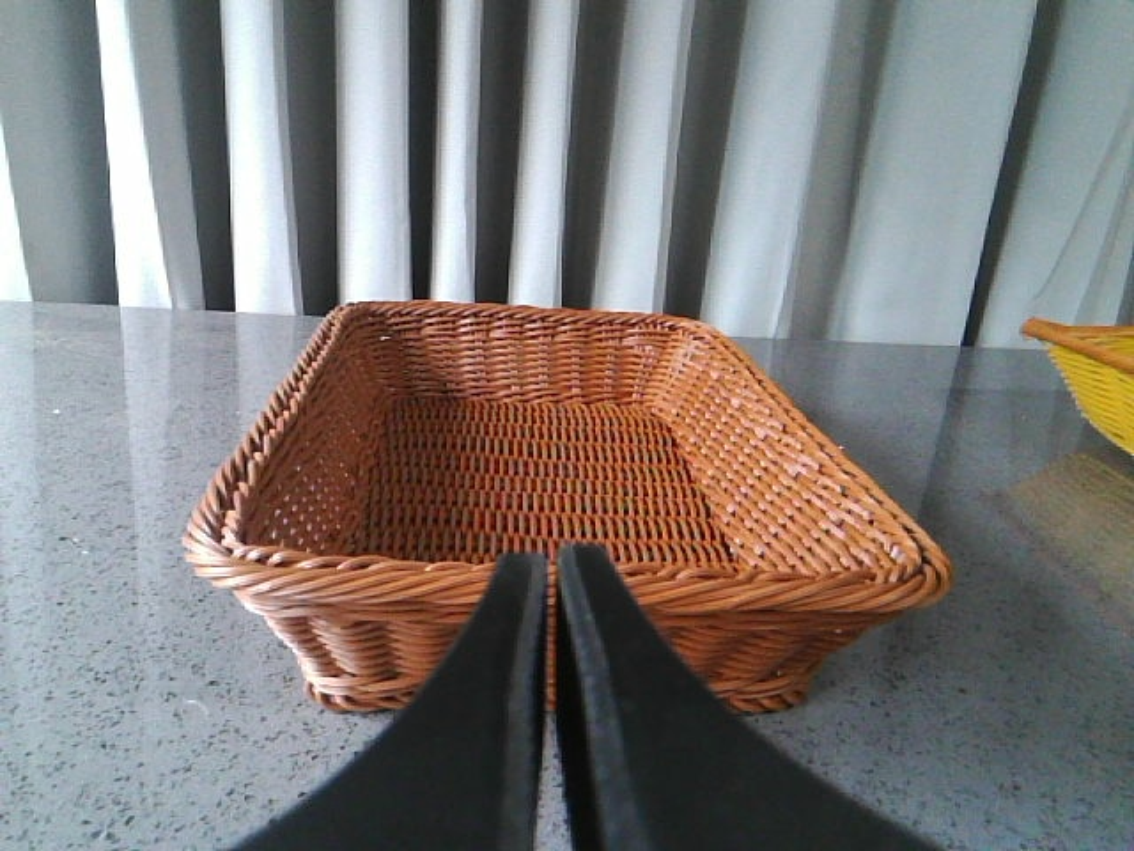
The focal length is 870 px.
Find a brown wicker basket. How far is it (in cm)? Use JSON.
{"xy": [438, 438], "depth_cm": 49.0}
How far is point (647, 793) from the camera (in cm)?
6.2
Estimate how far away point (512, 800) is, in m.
0.063
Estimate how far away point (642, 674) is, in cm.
7.9
